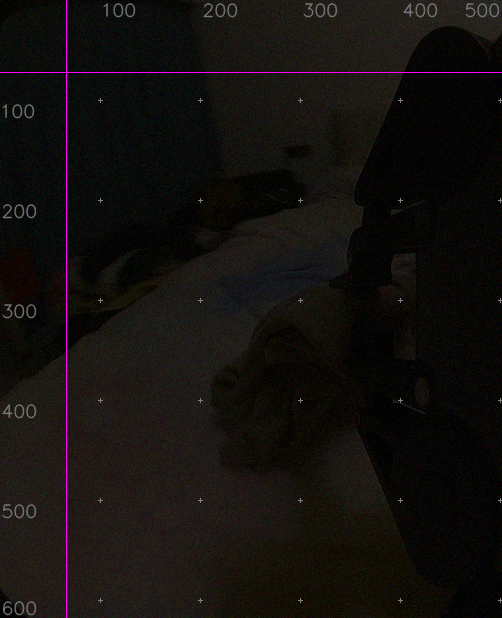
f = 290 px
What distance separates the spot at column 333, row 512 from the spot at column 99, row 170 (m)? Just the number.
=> 1.728
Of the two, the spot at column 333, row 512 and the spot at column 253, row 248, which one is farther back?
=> spot at column 253, row 248
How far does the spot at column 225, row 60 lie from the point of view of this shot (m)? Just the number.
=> 1.519
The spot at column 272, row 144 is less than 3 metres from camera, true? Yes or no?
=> yes
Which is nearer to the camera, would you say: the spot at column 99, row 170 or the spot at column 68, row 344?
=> spot at column 68, row 344
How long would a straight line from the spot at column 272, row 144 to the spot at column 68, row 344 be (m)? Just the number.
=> 1.703
